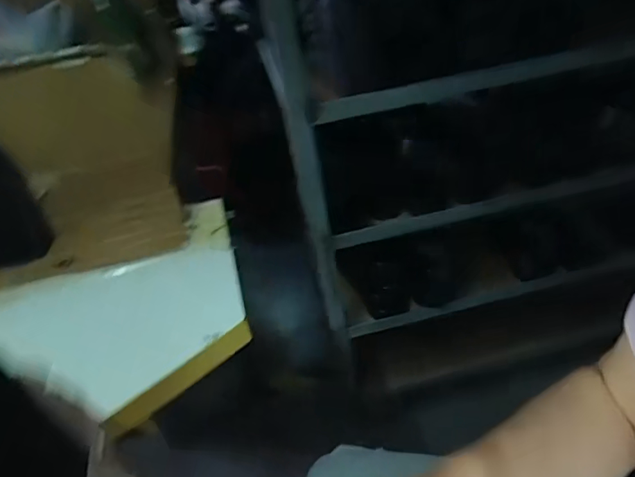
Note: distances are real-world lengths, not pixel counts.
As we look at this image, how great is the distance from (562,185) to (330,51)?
1.513 ft

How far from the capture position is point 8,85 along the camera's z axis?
0.642 meters

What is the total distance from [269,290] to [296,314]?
0.129 metres

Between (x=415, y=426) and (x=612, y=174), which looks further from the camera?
(x=415, y=426)

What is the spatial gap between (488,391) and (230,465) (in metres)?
0.649

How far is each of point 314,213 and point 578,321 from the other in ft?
2.258

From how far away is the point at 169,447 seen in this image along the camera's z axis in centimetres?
125.7

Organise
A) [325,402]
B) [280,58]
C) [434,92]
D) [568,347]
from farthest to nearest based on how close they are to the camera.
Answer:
[325,402] > [568,347] > [280,58] > [434,92]

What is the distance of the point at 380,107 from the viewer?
27.45 inches

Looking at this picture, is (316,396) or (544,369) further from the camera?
(316,396)

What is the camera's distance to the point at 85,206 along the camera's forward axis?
2.370ft

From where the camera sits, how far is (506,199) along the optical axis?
0.850m

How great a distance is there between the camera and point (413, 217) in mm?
821

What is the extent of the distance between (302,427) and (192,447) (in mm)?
271

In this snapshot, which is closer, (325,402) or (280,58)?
(280,58)

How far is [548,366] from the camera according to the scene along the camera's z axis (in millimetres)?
1168

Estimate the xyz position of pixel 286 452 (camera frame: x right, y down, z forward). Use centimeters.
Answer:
(-7.6, 53.0, 125.2)

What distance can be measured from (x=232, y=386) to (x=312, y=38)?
872 mm

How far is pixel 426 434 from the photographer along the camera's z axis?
46.48 inches

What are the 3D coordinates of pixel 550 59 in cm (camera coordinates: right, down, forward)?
(34.3, -26.3, 73.0)

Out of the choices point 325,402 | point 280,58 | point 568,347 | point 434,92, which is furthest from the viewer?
point 325,402

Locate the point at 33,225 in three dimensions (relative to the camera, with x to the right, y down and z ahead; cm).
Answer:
(-39.0, -1.7, 70.2)

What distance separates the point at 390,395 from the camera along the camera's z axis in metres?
1.089
